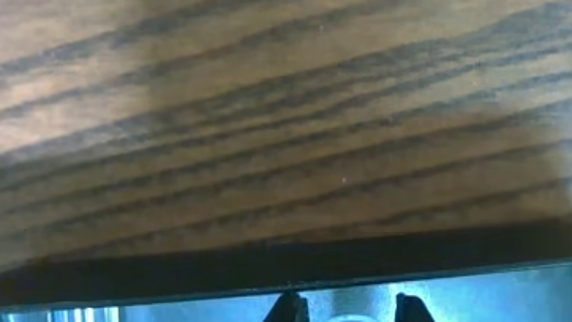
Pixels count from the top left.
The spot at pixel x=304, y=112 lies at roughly 0.132 m from the camera.
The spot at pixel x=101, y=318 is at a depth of 0.151 m.
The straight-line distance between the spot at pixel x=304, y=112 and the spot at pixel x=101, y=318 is 0.082 m.
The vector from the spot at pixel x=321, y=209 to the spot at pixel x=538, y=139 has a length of 0.059 m.
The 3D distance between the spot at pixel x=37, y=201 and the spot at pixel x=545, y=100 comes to 0.137 m.
